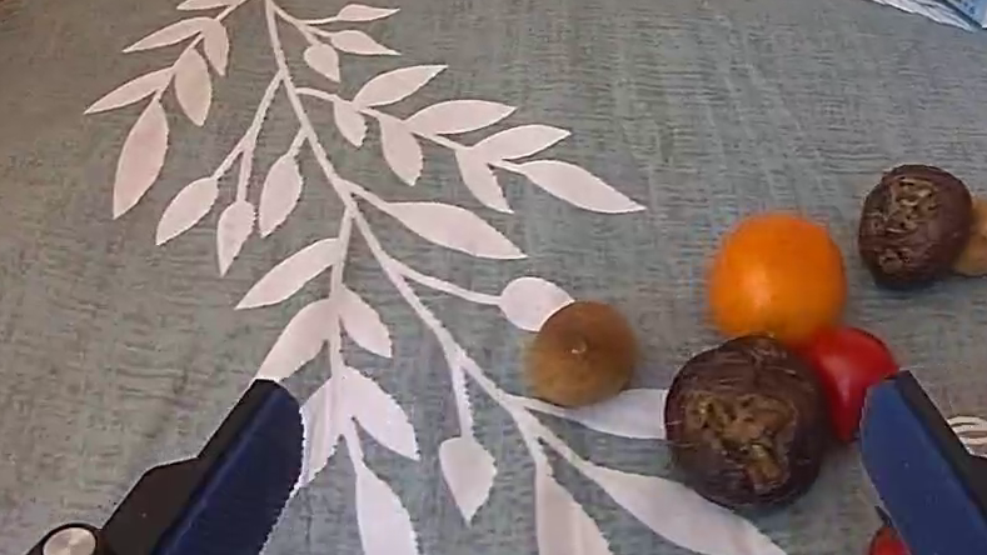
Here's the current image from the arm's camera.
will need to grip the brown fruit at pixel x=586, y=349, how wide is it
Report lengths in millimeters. 28 mm, roughly.
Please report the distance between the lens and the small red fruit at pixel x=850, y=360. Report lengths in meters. 0.181 m from the camera.
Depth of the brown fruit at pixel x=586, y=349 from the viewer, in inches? It's 7.2 in away.
